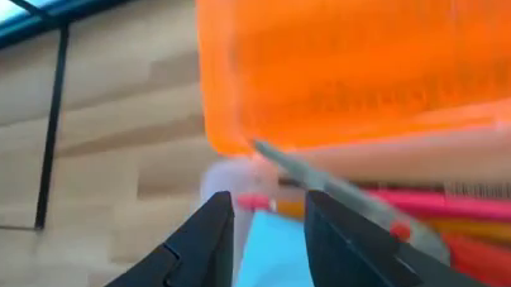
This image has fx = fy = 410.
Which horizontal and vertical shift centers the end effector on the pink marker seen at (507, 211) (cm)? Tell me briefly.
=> Shift 12.3 cm to the right and 4.8 cm down.
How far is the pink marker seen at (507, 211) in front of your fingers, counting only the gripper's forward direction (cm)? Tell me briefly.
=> Roughly 8.0 cm.
